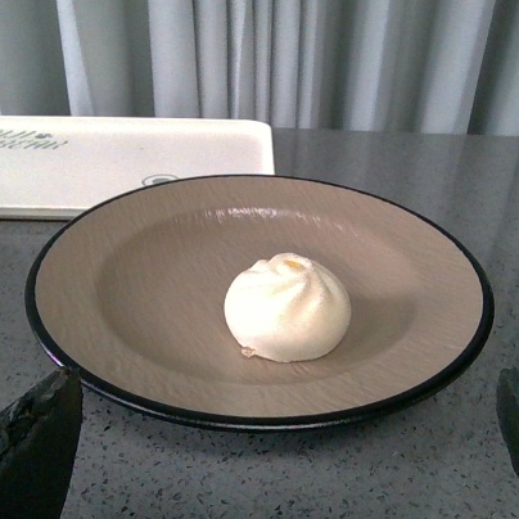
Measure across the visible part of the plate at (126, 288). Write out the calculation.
Physical size ≈ 20.6 cm
Edge pixels: (26, 302), (492, 302)
Apparent size = 492 - 26 = 466 px
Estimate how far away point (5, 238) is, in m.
0.385
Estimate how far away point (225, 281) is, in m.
0.299
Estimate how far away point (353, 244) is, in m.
0.311
